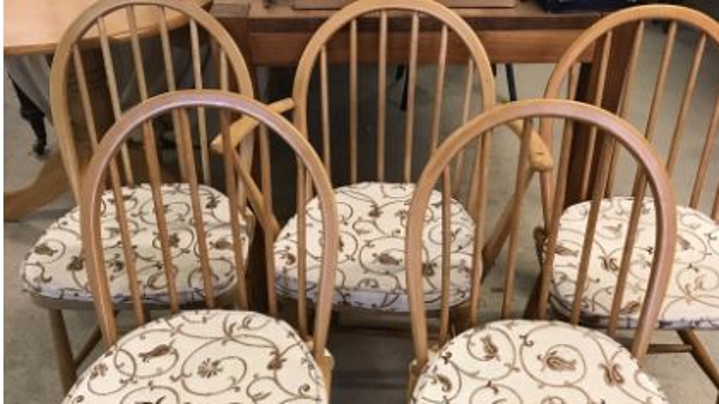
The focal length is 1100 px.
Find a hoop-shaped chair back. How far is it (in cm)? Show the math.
Position in the image: (197, 207)
Edges: (81, 197), (334, 225)
Size in pixels = √((334 - 81)² + (225 - 197)²) = 255 px
Actual size ≈ 38.3 cm
Depth = focal length · actual size / size in pixels = 1100 · 38.3 / 255 = 165.2 cm
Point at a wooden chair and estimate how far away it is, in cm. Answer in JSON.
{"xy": [194, 363], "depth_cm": 169.2}
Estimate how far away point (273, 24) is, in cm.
200.6
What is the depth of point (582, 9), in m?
2.055
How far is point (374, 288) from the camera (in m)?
1.850
